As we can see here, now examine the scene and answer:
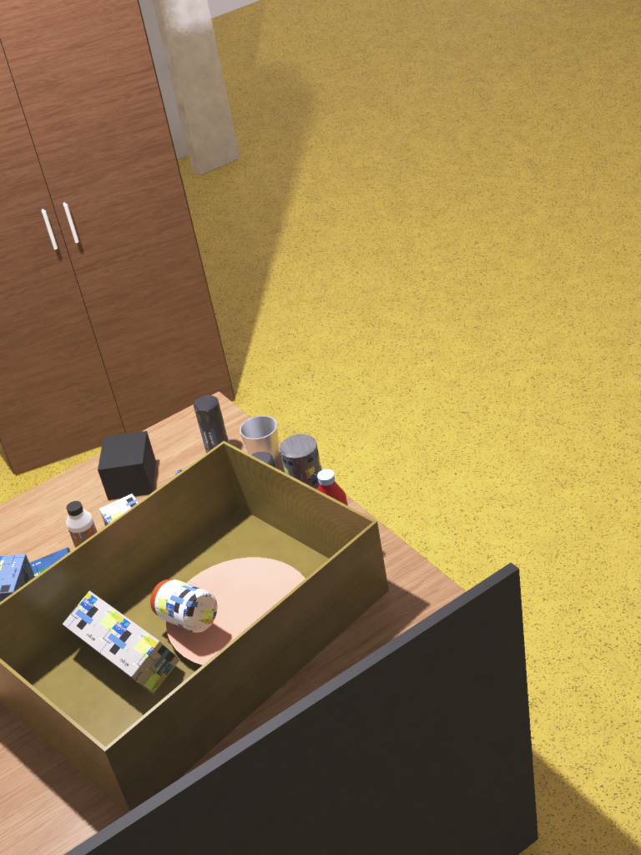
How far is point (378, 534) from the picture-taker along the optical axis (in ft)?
6.754

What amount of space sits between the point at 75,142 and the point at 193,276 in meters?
0.534

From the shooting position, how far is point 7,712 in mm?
2053

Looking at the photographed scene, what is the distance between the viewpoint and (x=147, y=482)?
244.5cm

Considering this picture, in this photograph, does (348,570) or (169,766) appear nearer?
(169,766)

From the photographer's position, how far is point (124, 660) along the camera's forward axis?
6.563 ft

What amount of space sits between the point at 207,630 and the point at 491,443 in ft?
4.869

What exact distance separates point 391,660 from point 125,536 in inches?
23.54

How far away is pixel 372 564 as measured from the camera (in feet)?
6.817

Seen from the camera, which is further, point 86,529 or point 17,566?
point 86,529

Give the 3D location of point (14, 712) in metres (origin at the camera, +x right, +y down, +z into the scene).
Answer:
(-0.524, 0.489, 2.040)

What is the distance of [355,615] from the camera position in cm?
209.3

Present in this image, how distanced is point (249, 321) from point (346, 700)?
8.038 feet

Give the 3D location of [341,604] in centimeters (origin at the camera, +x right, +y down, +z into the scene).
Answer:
(3.7, 30.4, 205.0)

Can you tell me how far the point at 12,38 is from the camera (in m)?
2.940

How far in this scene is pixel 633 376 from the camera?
354.5 cm

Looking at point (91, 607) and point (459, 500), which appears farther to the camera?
point (459, 500)
